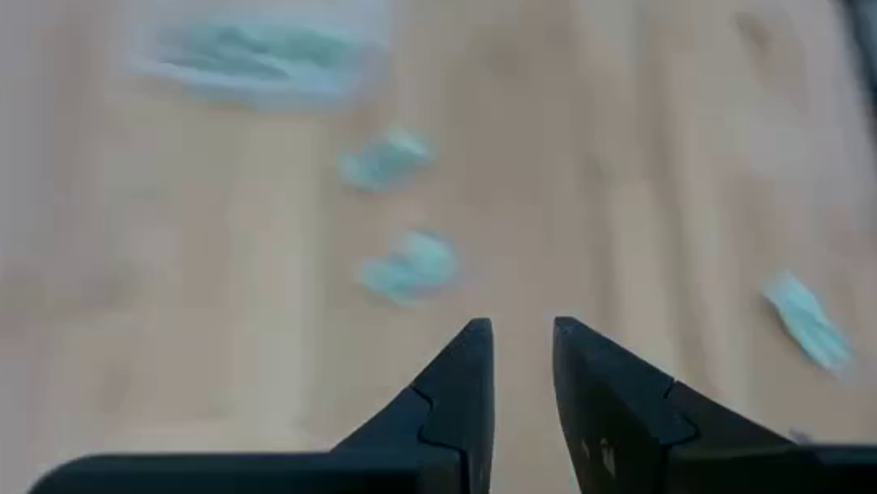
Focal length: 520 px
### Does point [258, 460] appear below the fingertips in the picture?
Yes.

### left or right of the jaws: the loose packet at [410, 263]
Left.

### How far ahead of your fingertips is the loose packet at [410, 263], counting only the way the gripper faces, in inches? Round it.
8 inches.

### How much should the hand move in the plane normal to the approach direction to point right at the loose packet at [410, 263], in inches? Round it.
Left by 2 inches and down by 3 inches.

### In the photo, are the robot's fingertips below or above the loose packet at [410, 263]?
Below.

